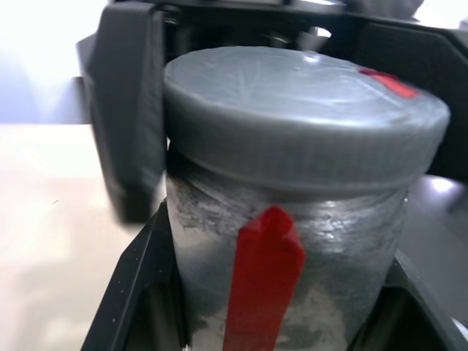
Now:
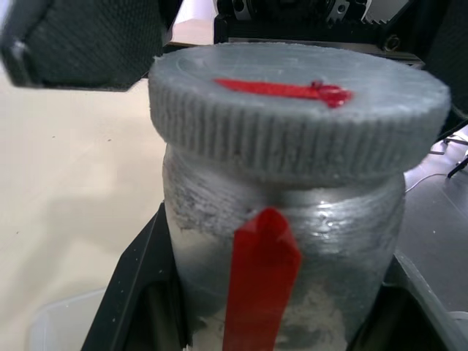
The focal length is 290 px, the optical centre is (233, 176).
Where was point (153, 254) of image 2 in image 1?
on the gripper
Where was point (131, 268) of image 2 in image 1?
on the gripper
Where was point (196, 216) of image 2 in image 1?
moved
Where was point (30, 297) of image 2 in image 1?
out of view
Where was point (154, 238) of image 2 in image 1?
on the gripper
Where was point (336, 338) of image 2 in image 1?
on the gripper
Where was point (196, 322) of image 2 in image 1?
on the gripper
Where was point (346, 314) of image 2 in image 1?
on the gripper
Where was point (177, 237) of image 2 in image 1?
on the gripper
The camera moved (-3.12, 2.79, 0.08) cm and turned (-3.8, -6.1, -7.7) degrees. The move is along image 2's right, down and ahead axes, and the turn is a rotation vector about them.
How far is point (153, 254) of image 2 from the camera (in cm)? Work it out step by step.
Match in image 1: it moves with the camera, so can't triangulate
Depth by eye ≈ 6.3 cm
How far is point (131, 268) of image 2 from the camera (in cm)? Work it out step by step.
Match in image 1: it moves with the camera, so can't triangulate
Depth by eye ≈ 6.1 cm
